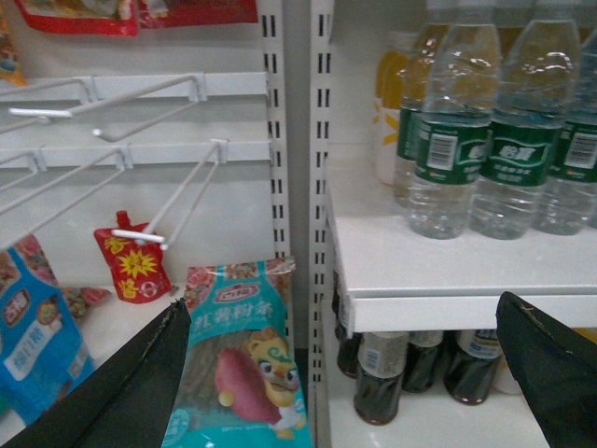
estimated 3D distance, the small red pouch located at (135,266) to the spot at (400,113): 19.3 in
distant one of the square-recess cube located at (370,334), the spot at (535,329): not found
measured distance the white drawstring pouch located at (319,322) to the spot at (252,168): white drawstring pouch not visible
